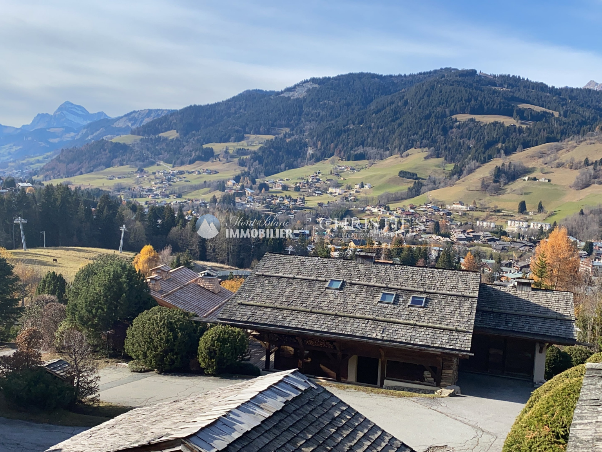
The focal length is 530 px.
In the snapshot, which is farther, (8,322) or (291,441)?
(8,322)

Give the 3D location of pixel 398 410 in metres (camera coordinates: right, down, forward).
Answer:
(2.94, 5.53, 15.93)

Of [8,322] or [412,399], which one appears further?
[8,322]

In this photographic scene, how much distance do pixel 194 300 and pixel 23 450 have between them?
16462mm

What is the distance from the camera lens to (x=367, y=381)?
65.4 ft

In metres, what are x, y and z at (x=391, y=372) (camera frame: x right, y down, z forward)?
(3.36, 5.42, 19.62)

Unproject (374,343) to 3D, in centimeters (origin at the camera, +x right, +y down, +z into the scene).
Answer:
(255, 403, 1827)

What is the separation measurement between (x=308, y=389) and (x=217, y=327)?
13346 mm

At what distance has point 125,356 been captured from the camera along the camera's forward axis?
2393 cm

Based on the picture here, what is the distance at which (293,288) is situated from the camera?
21.5 metres

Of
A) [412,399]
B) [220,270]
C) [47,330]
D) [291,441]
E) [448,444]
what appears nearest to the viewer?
[291,441]

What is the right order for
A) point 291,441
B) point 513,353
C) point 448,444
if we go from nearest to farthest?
1. point 291,441
2. point 448,444
3. point 513,353

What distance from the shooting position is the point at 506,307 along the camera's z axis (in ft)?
69.0

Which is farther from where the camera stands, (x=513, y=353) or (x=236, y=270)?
(x=236, y=270)

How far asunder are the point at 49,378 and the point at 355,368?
10.4 metres

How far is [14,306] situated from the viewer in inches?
1185

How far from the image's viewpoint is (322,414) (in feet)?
23.2

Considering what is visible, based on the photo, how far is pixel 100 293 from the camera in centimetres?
2375

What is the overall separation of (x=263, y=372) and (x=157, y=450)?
15.4 metres

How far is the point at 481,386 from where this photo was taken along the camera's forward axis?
19.1m

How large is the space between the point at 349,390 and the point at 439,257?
48461 mm

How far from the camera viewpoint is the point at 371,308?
776 inches

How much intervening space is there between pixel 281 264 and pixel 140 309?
727cm
